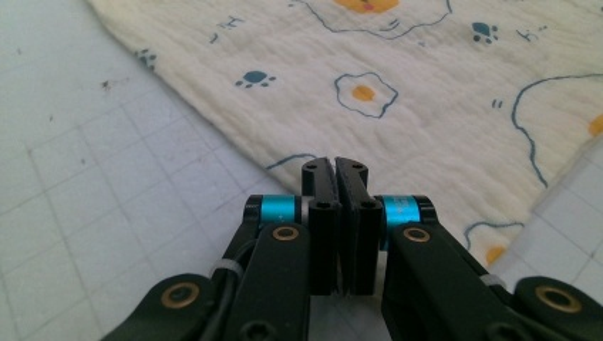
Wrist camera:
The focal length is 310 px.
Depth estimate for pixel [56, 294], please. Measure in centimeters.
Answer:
Looks like 9.8 centimeters.
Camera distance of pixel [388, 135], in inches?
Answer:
It's about 5.1 inches away.
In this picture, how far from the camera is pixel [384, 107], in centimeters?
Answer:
Approximately 13.9 centimeters.
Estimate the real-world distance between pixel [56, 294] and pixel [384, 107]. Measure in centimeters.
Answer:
The distance is about 14.0 centimeters.
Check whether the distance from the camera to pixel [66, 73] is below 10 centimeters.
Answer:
No
